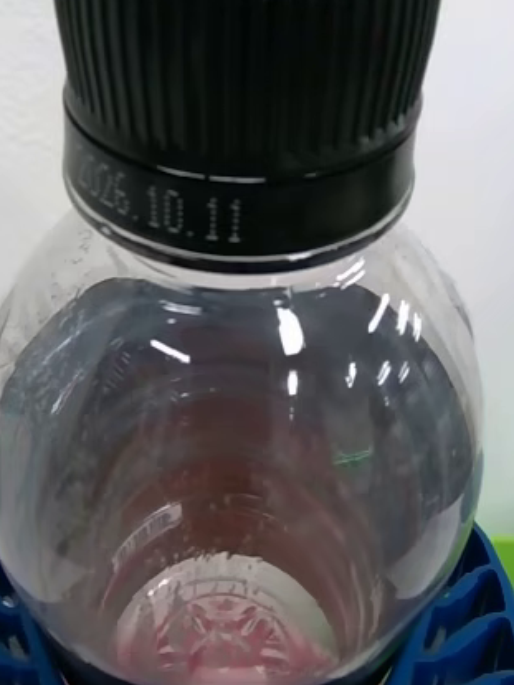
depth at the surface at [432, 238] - 278 millimeters
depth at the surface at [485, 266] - 297 millimeters
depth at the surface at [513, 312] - 317 millimeters
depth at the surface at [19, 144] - 196 millimeters
